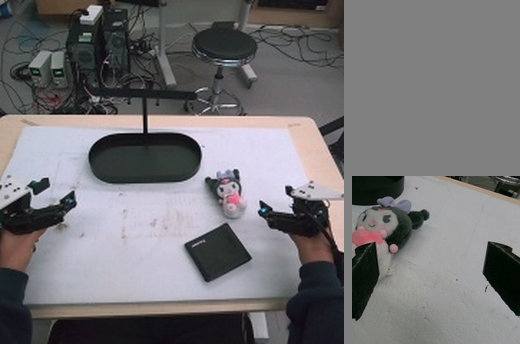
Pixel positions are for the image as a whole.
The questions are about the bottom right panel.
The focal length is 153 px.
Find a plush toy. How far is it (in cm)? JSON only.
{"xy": [376, 235], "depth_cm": 15.5}
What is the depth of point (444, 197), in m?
0.317
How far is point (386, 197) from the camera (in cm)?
20.4
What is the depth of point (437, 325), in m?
0.154
